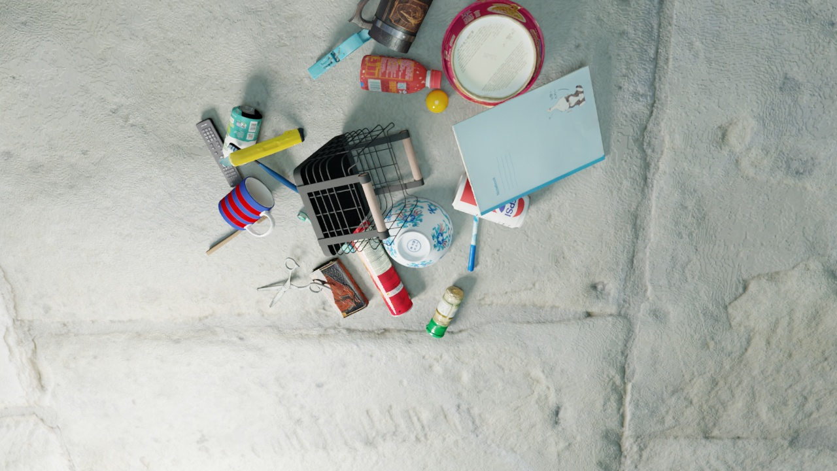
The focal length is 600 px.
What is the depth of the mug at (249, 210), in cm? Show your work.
Edge pixels: (252, 177), (253, 235)
Real size parallel to the image plane ~ 11.1 cm
Size in the image = sqrt((253 - 252)**2 + (235 - 177)**2) = 58 px
Distance = focal length * real size / size in the image = 600 * 11.1 / 58 = 114.8 cm
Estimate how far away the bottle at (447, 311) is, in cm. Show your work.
Edge pixels: (458, 287), (432, 336)
Real size parallel to the image plane ~ 11.4 cm
Size in the image = sqrt((458 - 432)**2 + (336 - 287)**2) = 55 px
Distance = focal length * real size / size in the image = 600 * 11.4 / 55 = 124.4 cm
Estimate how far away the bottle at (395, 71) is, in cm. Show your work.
Edge pixels: (359, 72), (441, 80)
Real size parallel to the image plane ~ 14.1 cm
Size in the image = sqrt((441 - 359)**2 + (80 - 72)**2) = 82 px
Distance = focal length * real size / size in the image = 600 * 14.1 / 82 = 103.2 cm
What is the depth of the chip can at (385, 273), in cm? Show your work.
Edge pixels: (358, 227), (405, 313)
Real size parallel to the image plane ~ 19.6 cm
Size in the image = sqrt((405 - 358)**2 + (313 - 227)**2) = 98 px
Distance = focal length * real size / size in the image = 600 * 19.6 / 98 = 120.0 cm
